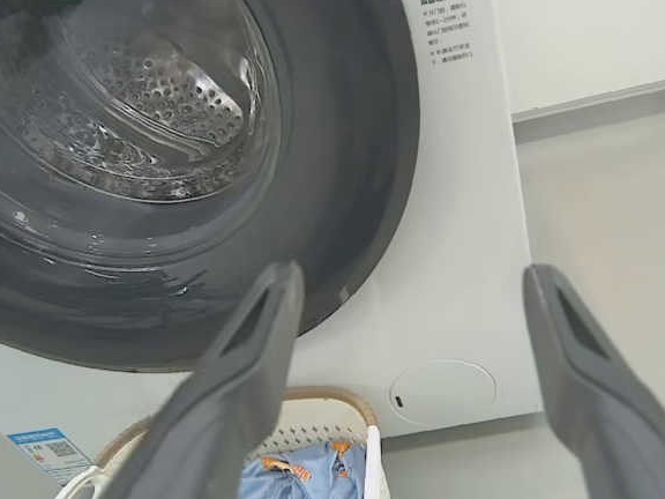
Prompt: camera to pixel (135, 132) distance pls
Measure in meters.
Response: 0.452 meters

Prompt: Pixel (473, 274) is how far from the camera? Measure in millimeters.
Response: 454 millimeters

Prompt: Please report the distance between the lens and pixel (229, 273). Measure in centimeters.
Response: 43.5 centimeters

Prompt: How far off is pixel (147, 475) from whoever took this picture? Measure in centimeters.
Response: 6.6 centimeters

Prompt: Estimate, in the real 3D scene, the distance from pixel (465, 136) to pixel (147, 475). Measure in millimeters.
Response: 350 millimeters

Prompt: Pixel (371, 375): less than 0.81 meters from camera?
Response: yes

